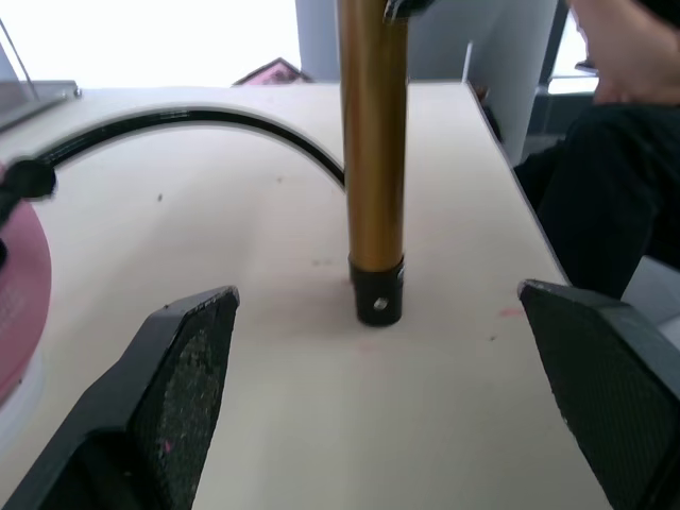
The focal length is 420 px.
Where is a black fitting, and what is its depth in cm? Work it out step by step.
Position in the image: (378, 291)
Edge pixels: (355, 294), (402, 292)
Span in the image = √((402 - 355)² + (294 - 292)²) = 47 px
Physical span ≈ 2.5 cm
Depth = focal length · physical span / span in the image = 420 · 2.5 / 47 = 22.3 cm
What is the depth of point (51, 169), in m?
0.134
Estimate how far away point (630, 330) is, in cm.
6.8
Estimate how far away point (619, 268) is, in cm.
60.5
